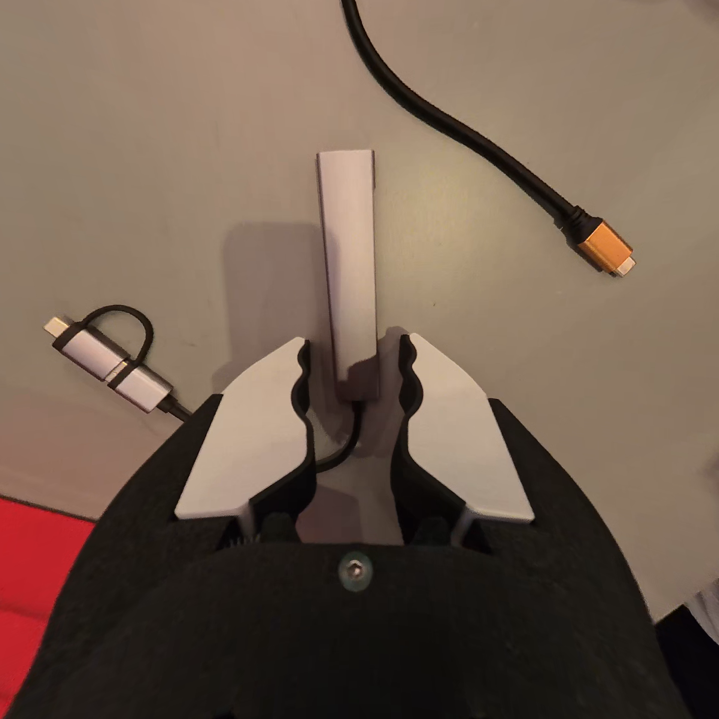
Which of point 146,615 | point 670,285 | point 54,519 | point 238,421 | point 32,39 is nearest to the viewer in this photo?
point 146,615

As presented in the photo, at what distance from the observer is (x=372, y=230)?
0.400ft

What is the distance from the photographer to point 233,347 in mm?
147

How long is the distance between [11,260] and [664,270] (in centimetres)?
28.6

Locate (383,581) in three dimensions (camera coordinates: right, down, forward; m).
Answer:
(0.004, 0.035, 0.048)

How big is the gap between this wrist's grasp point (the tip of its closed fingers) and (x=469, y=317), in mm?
54

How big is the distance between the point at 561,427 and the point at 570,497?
116 millimetres

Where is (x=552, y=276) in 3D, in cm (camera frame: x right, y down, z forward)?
(8.6, -3.7, 13.4)

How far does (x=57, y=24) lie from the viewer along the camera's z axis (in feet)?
0.34

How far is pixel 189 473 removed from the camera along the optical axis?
6.9cm

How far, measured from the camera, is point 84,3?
0.335 feet

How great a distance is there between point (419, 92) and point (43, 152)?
0.15 m

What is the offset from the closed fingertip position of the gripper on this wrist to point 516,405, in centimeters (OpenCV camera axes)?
(8.3, 3.2, 1.4)

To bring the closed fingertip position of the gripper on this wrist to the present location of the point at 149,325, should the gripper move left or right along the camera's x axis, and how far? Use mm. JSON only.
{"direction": "left", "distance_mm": 97}

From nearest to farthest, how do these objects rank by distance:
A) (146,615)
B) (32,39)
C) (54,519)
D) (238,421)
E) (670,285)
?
(146,615) → (238,421) → (32,39) → (670,285) → (54,519)

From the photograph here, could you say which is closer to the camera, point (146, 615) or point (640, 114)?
point (146, 615)

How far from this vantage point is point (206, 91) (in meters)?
0.11

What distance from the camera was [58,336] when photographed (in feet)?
0.45

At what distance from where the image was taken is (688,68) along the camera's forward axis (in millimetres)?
108

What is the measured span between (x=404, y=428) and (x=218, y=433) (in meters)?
0.05

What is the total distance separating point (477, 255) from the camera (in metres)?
0.13

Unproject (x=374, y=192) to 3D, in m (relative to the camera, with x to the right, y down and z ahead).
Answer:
(0.006, -0.068, 0.122)

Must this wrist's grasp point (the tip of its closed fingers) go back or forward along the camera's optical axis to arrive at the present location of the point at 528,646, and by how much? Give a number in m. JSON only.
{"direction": "back", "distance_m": 0.102}

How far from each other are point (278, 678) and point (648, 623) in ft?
0.18

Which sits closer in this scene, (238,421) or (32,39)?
(238,421)

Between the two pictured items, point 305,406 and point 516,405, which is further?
point 516,405

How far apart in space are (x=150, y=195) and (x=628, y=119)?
7.39 inches
